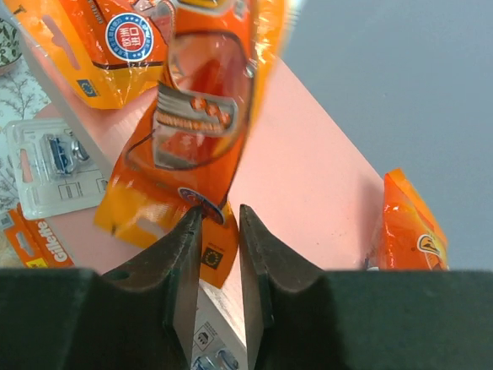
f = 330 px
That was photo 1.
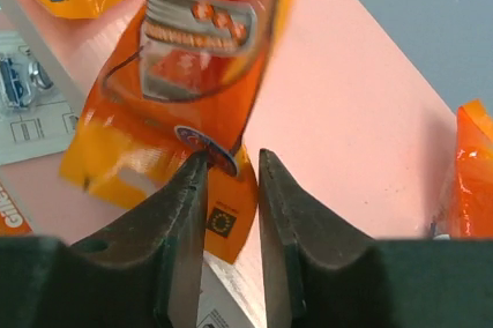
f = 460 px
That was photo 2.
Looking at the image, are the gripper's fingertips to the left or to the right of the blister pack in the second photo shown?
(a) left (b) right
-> b
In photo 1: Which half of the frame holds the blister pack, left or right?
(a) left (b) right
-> a
